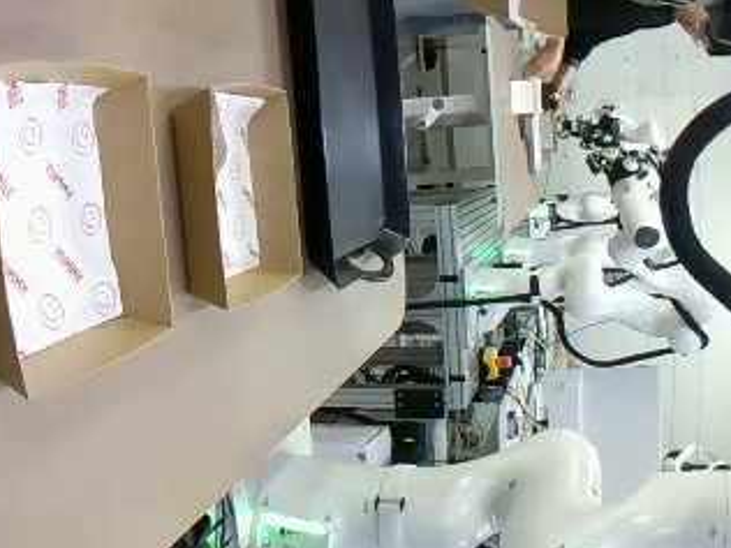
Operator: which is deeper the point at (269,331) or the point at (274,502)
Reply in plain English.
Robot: Of the point at (269,331) and the point at (274,502), the one farther from the camera is the point at (274,502).
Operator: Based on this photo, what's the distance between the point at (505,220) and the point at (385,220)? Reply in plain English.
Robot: Between the point at (505,220) and the point at (385,220), the distance is 168.2 cm.
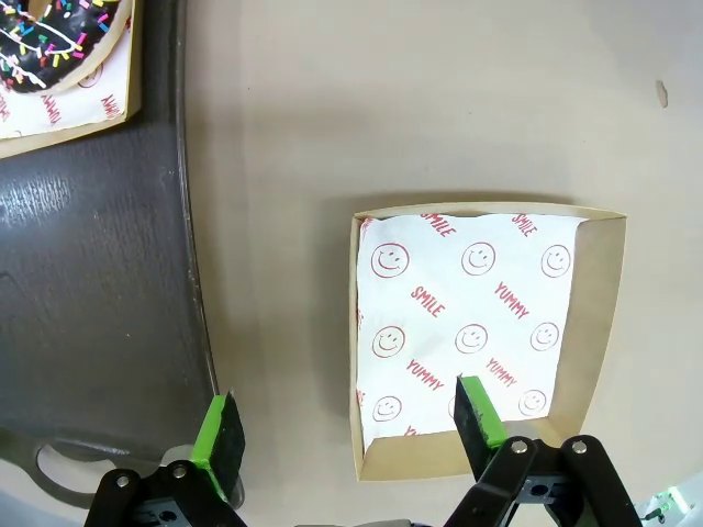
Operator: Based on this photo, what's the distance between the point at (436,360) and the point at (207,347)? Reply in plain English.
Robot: Between the point at (436,360) and the point at (207,347), the distance is 12.3 cm.
